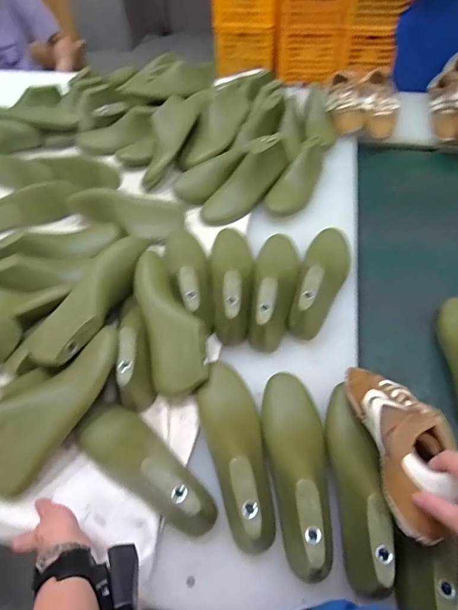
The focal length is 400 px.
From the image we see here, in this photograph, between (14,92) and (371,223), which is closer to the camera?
(371,223)

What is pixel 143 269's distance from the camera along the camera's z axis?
0.65 metres

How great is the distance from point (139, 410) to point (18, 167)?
703mm

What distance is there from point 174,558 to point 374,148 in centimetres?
98.9

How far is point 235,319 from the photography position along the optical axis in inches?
24.18

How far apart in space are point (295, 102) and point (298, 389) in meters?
0.87

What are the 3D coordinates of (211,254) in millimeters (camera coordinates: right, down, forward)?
(-33, -97, 761)

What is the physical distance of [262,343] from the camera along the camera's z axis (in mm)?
634

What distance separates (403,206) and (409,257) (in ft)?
0.41

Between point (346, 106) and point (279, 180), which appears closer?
point (279, 180)

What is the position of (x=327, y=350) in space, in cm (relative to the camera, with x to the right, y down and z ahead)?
(16.3, 7.6, 65.8)

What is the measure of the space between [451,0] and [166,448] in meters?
1.49

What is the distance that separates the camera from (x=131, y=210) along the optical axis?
2.676 feet

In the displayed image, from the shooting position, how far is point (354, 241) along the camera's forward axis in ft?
2.71

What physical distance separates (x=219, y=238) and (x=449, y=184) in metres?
0.60

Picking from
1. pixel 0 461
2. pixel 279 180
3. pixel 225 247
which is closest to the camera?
pixel 0 461

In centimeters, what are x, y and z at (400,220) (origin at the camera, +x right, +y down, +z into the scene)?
(39.0, -19.3, 90.5)

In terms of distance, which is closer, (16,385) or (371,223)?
(16,385)

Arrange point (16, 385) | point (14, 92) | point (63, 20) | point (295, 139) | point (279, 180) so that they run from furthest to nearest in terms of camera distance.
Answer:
1. point (63, 20)
2. point (14, 92)
3. point (295, 139)
4. point (279, 180)
5. point (16, 385)

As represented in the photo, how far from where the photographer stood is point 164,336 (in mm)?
606

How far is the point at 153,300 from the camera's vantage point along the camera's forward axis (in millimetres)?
626

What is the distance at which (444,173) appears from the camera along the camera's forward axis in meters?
0.97

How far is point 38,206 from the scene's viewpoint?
2.830ft
